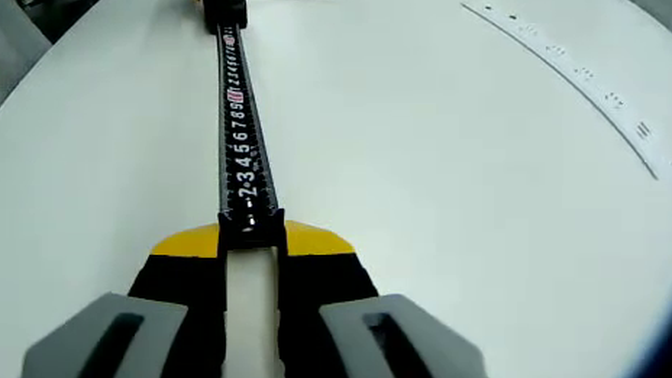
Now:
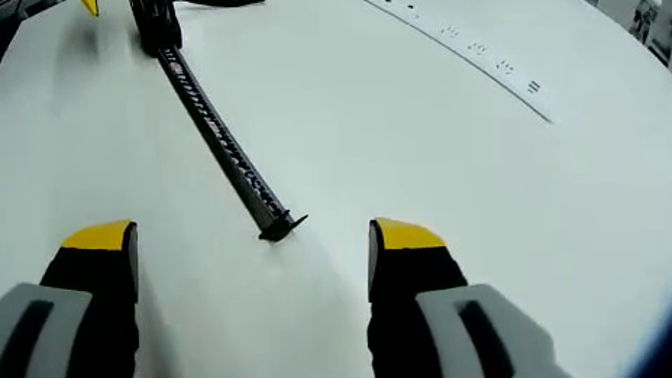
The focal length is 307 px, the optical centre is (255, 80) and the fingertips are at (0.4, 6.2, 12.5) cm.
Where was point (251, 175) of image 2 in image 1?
[257, 165]
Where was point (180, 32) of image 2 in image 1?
[245, 10]
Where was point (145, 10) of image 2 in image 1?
out of view
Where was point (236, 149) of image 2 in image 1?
[255, 131]
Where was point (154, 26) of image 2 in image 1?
out of view
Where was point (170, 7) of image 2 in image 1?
out of view
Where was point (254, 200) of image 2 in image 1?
[240, 193]
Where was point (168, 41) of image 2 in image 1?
[231, 18]
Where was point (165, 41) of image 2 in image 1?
[228, 18]
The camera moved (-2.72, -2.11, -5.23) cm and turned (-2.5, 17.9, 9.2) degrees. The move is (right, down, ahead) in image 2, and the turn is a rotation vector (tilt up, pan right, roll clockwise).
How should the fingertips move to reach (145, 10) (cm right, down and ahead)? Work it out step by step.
Match in image 1: out of view, so can't triangulate
Estimated depth ≈ 31.6 cm
Right of the camera ≈ -12.1 cm
Down from the camera ≈ -7.7 cm
From the fingertips = (right, down, depth) − fingertips = (-12.1, -7.7, 31.6) − (0.4, 6.2, 12.5) = (-12.5, -13.9, 19.1) cm
Between the fingers? no
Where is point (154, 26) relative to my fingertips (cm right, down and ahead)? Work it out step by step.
Match in image 1: out of view, so can't triangulate
Estimated depth ≈ 32.3 cm
Right of the camera ≈ -11.2 cm
Down from the camera ≈ -5.9 cm
From the fingertips = (right, down, depth) − fingertips = (-11.2, -5.9, 32.3) − (0.4, 6.2, 12.5) = (-11.6, -12.1, 19.8) cm
Between the fingers? no
